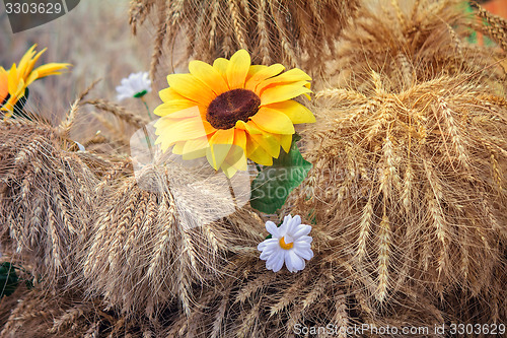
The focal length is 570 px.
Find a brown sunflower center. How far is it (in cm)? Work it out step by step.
Location: (232, 108)
Edge pixels: (206, 119), (259, 97)
Span in pixels = sqrt((259 - 206)^2 + (119 - 97)^2) = 57 px
Real span ≈ 4.9 cm
Distance from the camera = focal length * real span / span in pixels = 570 * 4.9 / 57 = 49.0 cm
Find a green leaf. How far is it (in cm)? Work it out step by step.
Location: (279, 180)
Edge pixels: (257, 209), (300, 137)
Span in pixels = sqrt((300 - 257)^2 + (209 - 137)^2) = 84 px
Real span ≈ 7.7 cm
Distance from the camera = focal length * real span / span in pixels = 570 * 7.7 / 84 = 52.2 cm
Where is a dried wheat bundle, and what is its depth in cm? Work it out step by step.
Location: (160, 239)
Edge pixels: (79, 273), (243, 208)
Span in pixels = sqrt((243 - 79)^2 + (273 - 208)^2) = 176 px
Real span ≈ 15.5 cm
Distance from the camera = focal length * real span / span in pixels = 570 * 15.5 / 176 = 50.2 cm
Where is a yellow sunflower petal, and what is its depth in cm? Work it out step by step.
Location: (180, 130)
Edge pixels: (155, 132), (214, 128)
Span in pixels = sqrt((214 - 155)^2 + (132 - 128)^2) = 59 px
Real span ≈ 5.0 cm
Distance from the camera = focal length * real span / span in pixels = 570 * 5.0 / 59 = 48.3 cm
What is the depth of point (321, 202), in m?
0.539
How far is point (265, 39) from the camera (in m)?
0.566
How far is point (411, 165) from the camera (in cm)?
50.7
